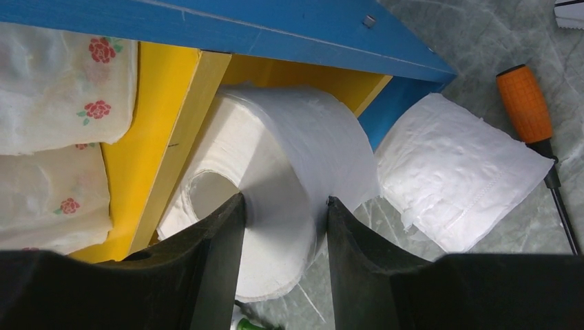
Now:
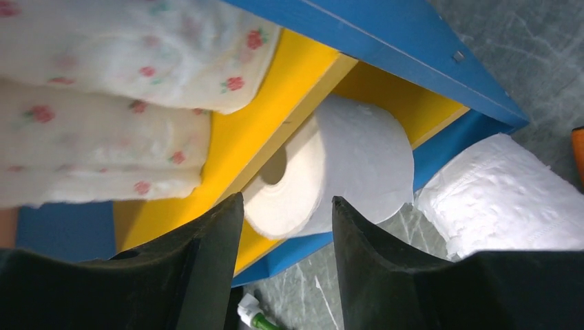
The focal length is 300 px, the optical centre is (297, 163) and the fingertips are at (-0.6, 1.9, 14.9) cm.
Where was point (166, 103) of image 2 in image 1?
[11, 153]
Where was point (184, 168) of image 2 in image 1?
[84, 215]
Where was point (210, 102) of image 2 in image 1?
[74, 138]
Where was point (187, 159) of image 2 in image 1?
[83, 204]
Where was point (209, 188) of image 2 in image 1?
[122, 228]
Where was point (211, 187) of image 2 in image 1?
[124, 227]
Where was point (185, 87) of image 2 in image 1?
[23, 130]
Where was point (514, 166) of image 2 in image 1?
[449, 126]
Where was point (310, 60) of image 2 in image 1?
[175, 66]
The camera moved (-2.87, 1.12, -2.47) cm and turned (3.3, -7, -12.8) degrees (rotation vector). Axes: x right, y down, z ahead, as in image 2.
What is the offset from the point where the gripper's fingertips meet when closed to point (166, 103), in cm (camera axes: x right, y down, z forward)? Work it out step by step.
Match in image 1: (11, 153)
Lens distortion: small
With the camera's turn undone = (11, 153) rotated by (-3.3, 7, 12.8) degrees = (81, 117)
Parallax in x = 81 − 166 = -85 px
Pixels from centre = 81 − 297 = -216 px
Depth = (focal length × move right − pixels from centre × move ahead) / parallax = (300 × (-2.87) − (-216) × (-2.47)) / (-85) = (-861 − 533.52) / (-85) = -1394.52 / (-85) = 16.4 cm
Right of the camera = (x − centre x) × depth / focal length = (166 − 297) × 16.4 / 300 = -7.2 cm
Down from the camera = (y − centre y) × depth / focal length = (103 − 163) × 16.4 / 300 = -3.3 cm
Offset = (right, down, depth) − fingertips = (-7.2, -3.3, 16.4) − (-0.6, 1.9, 14.9) = (-6.6, -5.2, 1.5) cm
Between the fingers? no
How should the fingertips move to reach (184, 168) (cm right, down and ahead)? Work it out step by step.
Match in image 1: (84, 215)
Lens distortion: small
With the camera's turn undone = (84, 215) rotated by (-3.3, 7, 12.8) degrees = (126, 187)
Parallax in x = 126 − 184 = -58 px
Pixels from centre = 126 − 297 = -171 px
Depth = (focal length × move right − pixels from centre × move ahead) / parallax = (300 × (-2.87) − (-171) × (-2.47)) / (-58) = (-861 − 422.37) / (-58) = -1283.37 / (-58) = 22.1 cm
Right of the camera = (x − centre x) × depth / focal length = (184 − 297) × 22.1 / 300 = -8.3 cm
Down from the camera = (y − centre y) × depth / focal length = (168 − 163) × 22.1 / 300 = 0.4 cm
Offset = (right, down, depth) − fingertips = (-8.3, 0.4, 22.1) − (-0.6, 1.9, 14.9) = (-7.7, -1.5, 7.2) cm
Between the fingers? no
